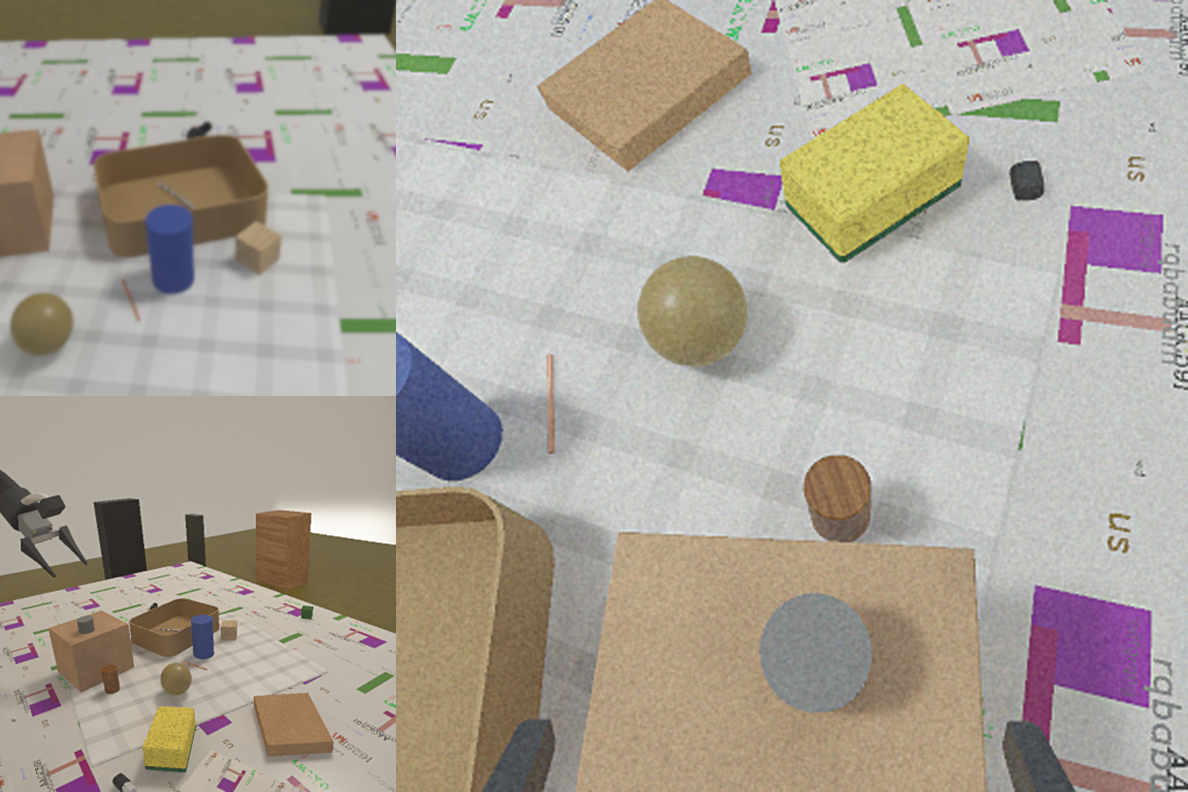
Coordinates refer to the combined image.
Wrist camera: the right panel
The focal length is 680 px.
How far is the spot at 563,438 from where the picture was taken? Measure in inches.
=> 14.0
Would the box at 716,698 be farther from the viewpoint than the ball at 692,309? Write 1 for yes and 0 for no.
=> 0
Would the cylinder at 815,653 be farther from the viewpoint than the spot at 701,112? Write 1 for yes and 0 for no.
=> 0
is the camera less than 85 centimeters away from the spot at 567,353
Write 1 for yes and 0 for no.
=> 1
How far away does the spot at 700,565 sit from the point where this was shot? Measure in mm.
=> 220
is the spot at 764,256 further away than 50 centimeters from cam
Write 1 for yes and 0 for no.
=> 0
